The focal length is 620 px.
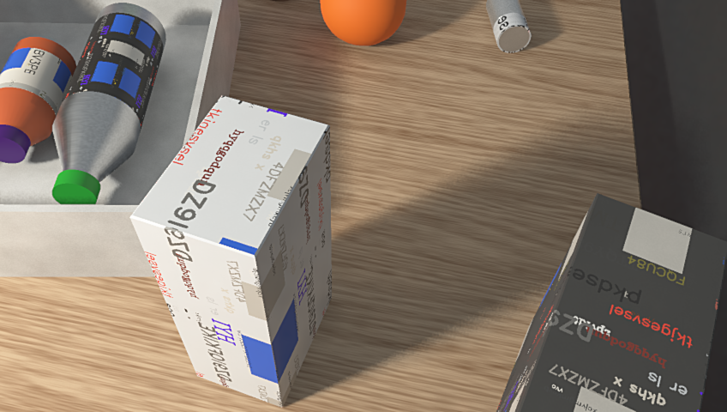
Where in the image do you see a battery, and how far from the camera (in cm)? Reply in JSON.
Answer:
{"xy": [508, 25], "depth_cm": 59.5}

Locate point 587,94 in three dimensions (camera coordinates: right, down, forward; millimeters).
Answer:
(210, -104, 583)

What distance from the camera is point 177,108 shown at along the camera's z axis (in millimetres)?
548

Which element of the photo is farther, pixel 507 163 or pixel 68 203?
pixel 507 163

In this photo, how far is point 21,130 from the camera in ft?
1.571

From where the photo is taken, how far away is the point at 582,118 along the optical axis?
1.846 ft

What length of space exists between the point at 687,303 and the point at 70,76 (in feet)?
1.634

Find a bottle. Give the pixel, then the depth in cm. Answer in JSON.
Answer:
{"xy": [32, 94], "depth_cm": 48.7}

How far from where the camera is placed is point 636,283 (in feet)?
0.924

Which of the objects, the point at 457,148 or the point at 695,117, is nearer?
the point at 457,148

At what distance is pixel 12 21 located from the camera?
0.617 metres

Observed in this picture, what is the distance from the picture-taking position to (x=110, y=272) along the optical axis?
43.8 cm

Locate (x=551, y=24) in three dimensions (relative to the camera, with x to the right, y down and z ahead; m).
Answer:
(0.197, -0.190, 0.651)

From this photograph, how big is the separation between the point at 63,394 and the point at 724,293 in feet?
1.525

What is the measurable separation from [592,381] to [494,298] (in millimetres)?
191

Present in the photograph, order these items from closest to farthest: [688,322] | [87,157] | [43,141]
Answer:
1. [688,322]
2. [87,157]
3. [43,141]

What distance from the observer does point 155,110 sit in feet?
1.791

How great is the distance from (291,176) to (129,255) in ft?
0.630

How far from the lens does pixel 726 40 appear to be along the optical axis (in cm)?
53.6

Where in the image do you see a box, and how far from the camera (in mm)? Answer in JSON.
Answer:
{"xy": [244, 245], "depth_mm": 260}
